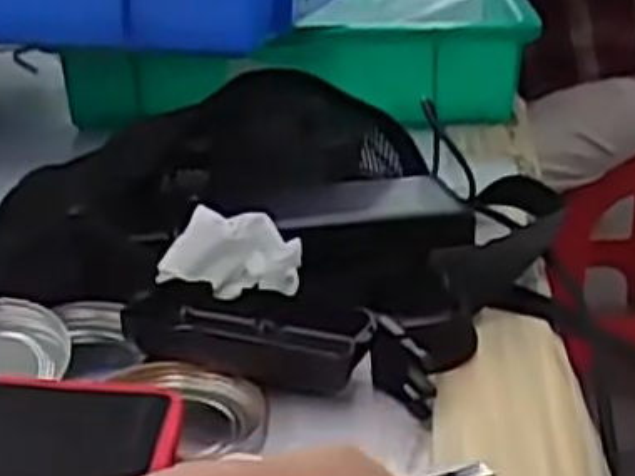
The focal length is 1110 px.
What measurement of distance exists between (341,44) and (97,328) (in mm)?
302

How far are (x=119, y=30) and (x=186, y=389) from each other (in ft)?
0.868

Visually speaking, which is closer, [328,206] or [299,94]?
[328,206]

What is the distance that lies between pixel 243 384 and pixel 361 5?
833 mm

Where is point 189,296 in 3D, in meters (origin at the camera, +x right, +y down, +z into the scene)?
(-0.061, 0.028, 0.524)

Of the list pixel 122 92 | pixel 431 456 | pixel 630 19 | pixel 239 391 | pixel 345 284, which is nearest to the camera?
pixel 431 456

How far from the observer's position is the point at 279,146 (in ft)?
2.135

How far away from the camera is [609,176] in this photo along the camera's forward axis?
1901mm

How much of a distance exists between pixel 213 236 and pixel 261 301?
0.128 feet

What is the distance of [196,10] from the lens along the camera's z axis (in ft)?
2.285

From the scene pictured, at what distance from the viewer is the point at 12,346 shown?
1.627 ft

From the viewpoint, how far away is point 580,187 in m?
1.880

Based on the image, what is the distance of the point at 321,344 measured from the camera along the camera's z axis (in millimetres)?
503

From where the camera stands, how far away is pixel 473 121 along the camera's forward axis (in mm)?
868

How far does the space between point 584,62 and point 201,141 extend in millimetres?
1216

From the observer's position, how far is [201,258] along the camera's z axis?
1.722ft

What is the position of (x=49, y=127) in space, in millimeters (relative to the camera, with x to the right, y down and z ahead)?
(-247, -102, 1012)

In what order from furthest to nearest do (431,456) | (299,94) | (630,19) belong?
(630,19) > (299,94) > (431,456)

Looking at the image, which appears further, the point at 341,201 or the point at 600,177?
the point at 600,177

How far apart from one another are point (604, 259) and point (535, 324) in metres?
1.616

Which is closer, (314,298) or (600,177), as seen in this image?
(314,298)

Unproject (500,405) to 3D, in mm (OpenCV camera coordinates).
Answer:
(78, 71, 481)

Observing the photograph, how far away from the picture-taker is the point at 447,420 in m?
0.461
